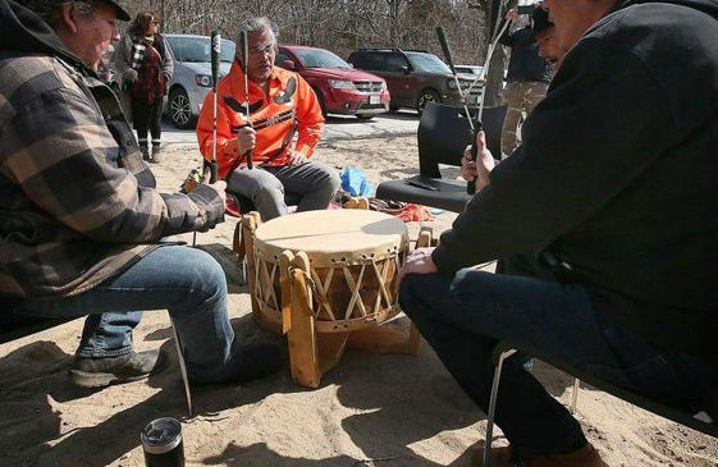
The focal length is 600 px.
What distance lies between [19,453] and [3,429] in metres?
0.18

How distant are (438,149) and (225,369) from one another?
2638 millimetres

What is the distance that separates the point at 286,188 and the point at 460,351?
2.27 m

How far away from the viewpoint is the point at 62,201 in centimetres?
171

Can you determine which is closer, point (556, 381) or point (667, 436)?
point (667, 436)

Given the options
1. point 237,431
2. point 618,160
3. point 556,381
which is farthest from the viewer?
point 556,381

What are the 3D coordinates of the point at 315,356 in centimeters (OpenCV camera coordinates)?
(-17, 48, 239)

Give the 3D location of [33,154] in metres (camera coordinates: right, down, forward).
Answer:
(-0.90, -0.22, 1.65)

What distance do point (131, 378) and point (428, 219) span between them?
9.84 feet

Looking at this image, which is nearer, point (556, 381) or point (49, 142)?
point (49, 142)

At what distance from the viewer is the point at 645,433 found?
2.17 m

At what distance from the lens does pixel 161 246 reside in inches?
80.9

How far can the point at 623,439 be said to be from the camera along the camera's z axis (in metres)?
2.13

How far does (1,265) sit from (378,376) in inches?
57.4

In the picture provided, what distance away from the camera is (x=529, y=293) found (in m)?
1.61

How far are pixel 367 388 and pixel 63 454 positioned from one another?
111 centimetres

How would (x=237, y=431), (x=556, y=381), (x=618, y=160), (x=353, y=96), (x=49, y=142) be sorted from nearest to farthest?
(x=618, y=160) < (x=49, y=142) < (x=237, y=431) < (x=556, y=381) < (x=353, y=96)

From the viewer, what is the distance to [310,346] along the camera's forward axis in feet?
7.72

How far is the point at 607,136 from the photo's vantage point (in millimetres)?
1324

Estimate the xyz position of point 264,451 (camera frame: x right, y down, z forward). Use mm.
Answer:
(-318, 729, 2041)

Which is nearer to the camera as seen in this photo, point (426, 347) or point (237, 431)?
point (237, 431)

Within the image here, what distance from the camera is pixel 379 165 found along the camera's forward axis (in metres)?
7.43

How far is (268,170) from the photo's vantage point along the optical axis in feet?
12.5
